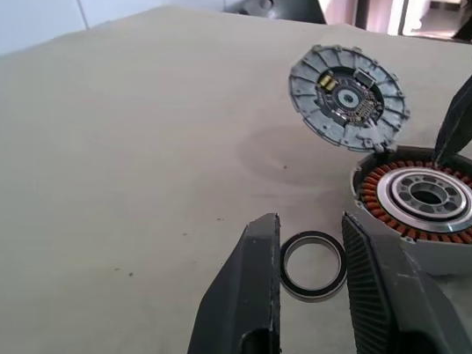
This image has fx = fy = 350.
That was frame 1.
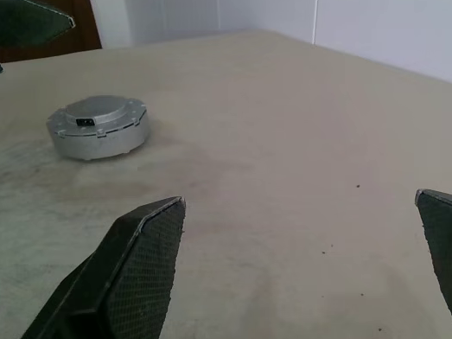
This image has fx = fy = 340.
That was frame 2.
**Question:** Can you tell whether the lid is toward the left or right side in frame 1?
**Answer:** Right.

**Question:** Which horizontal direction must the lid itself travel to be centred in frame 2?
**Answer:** Right.

